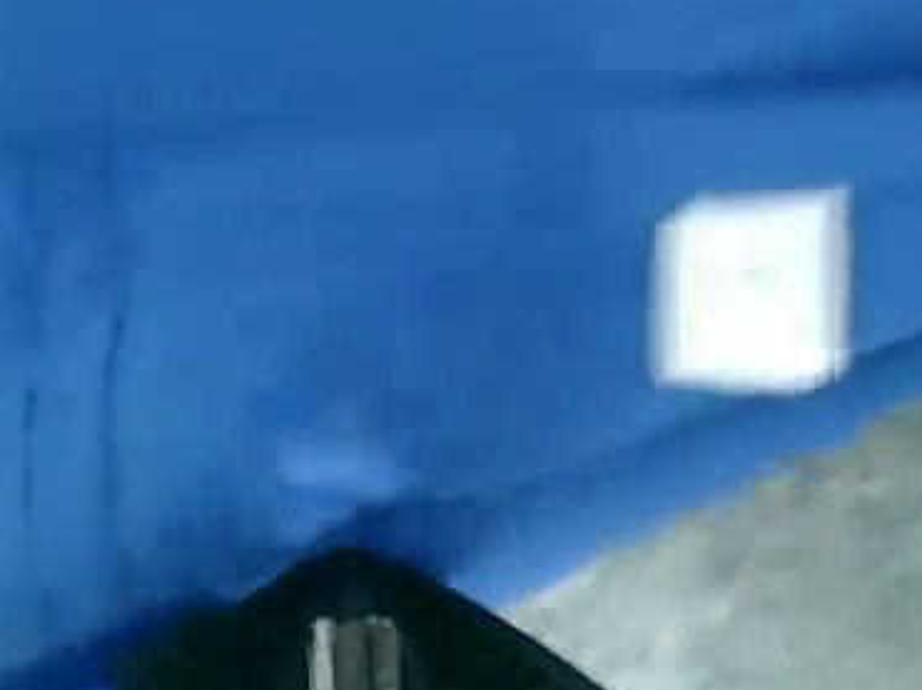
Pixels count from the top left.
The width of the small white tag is 2.2 cm.
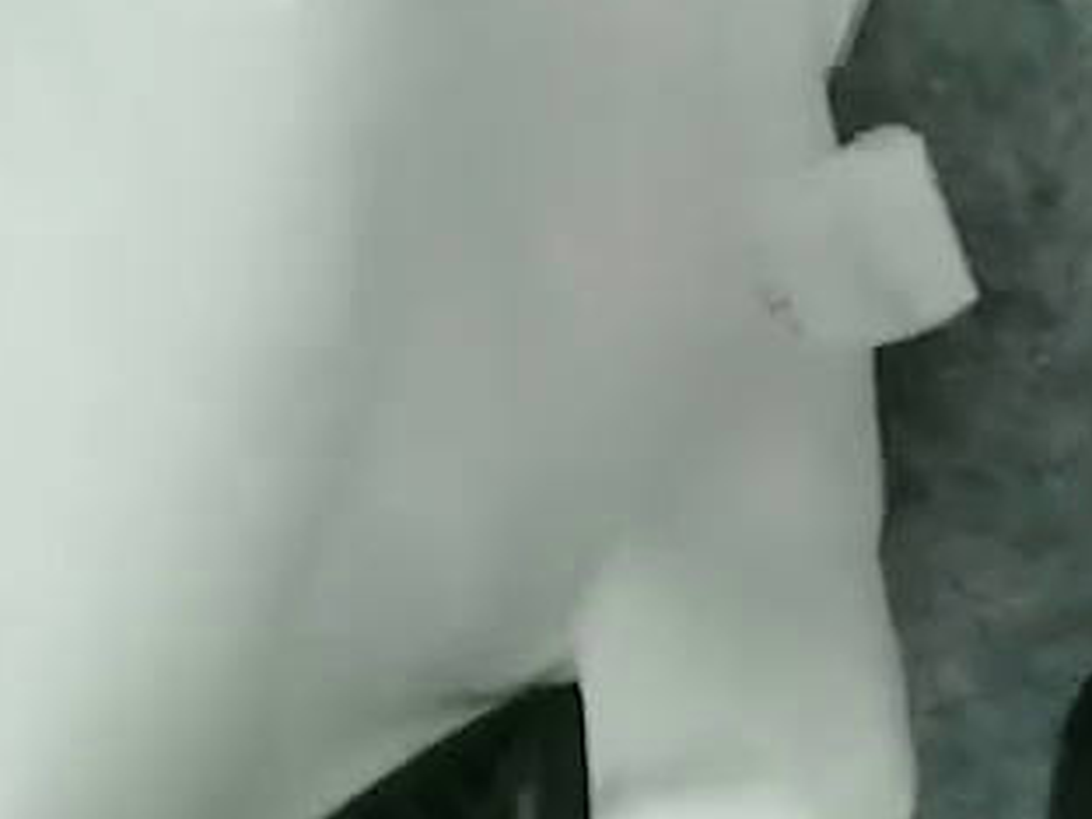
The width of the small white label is 1.8 cm.
